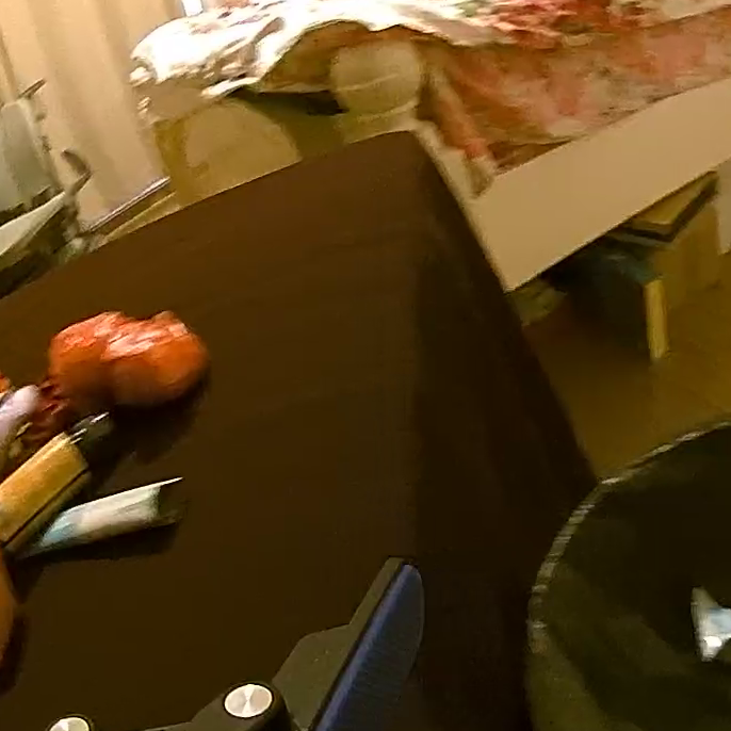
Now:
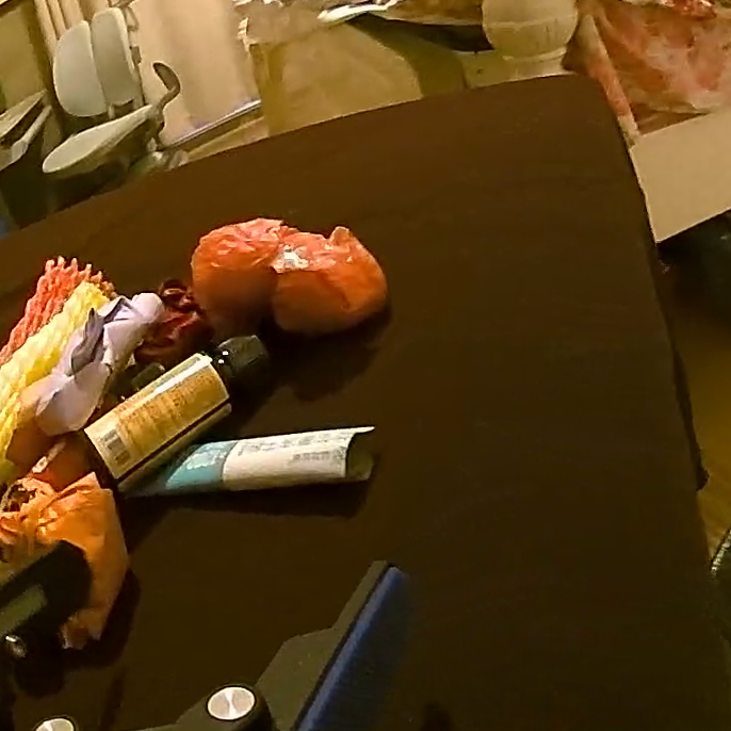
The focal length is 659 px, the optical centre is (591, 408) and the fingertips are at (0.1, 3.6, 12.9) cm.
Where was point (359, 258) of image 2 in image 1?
[175, 338]
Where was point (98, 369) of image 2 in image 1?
out of view
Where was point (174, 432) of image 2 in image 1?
[44, 500]
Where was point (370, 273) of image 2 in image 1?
[184, 349]
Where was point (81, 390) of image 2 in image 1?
out of view
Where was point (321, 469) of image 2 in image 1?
[138, 516]
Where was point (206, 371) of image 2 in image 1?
[66, 447]
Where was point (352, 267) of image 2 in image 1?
[167, 347]
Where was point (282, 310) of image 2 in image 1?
[119, 390]
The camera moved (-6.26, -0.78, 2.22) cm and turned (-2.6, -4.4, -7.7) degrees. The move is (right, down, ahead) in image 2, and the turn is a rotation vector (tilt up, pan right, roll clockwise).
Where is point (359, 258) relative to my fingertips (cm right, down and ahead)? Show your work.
Match in image 1: (175, 338)
Lens distortion: too large to triangulate
Estimated depth: about 20.8 cm
Right of the camera: about -7.8 cm
Down from the camera: about -5.0 cm
From the fingertips = (right, down, depth) - fingertips = (-7.8, -5.0, 20.8) - (0.1, 3.6, 12.9) = (-7.9, -8.6, 7.9) cm
Between the fingers? no
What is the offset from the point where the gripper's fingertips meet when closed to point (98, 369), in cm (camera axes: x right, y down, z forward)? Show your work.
Match in image 1: out of view, so can't triangulate
Estimated depth: about 16.6 cm
Right of the camera: about -15.7 cm
Down from the camera: about -1.2 cm
From the fingertips = (right, down, depth) - fingertips = (-15.7, -1.2, 16.6) - (0.1, 3.6, 12.9) = (-15.8, -4.8, 3.7) cm
Between the fingers? no
